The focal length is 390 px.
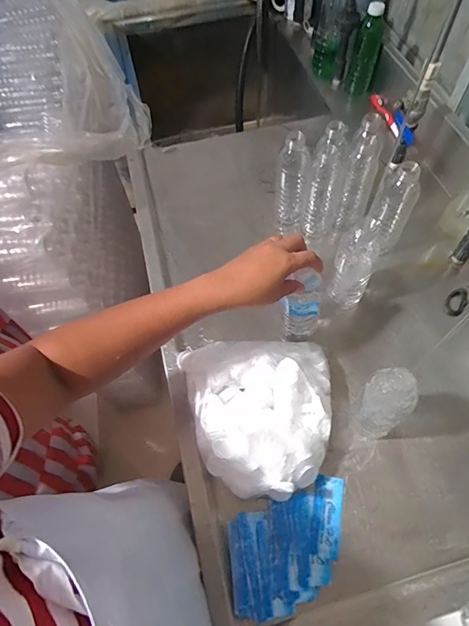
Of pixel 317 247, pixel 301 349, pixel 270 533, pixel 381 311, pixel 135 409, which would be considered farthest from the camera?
pixel 135 409

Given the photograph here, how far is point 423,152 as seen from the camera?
81.1 cm

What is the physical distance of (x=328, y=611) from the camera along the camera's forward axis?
453mm

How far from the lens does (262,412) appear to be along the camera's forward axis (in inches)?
20.26

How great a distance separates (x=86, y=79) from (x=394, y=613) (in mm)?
957

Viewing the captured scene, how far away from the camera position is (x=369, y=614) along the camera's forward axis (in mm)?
450

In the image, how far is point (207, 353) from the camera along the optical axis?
572 mm

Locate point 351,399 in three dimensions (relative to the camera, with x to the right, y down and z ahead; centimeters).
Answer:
(17.3, 12.9, 58.2)

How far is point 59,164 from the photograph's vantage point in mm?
648

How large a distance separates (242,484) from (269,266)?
0.883 ft

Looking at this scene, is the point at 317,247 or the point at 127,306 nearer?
the point at 127,306

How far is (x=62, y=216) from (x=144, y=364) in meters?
0.576

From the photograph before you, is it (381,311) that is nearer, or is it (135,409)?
(381,311)

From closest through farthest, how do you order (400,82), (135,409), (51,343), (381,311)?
(51,343)
(381,311)
(400,82)
(135,409)

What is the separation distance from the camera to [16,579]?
0.763 ft

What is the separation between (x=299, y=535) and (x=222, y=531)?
0.319 ft

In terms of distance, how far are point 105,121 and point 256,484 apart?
71.0cm

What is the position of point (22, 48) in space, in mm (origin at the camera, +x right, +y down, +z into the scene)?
(-495, -618, 917)

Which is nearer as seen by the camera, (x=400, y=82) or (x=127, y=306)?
(x=127, y=306)

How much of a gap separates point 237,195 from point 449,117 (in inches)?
16.68

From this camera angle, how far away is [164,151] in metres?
0.898

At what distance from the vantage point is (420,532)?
49.1 centimetres

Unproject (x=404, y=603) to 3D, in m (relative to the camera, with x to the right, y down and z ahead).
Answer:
(0.197, 0.336, 0.455)
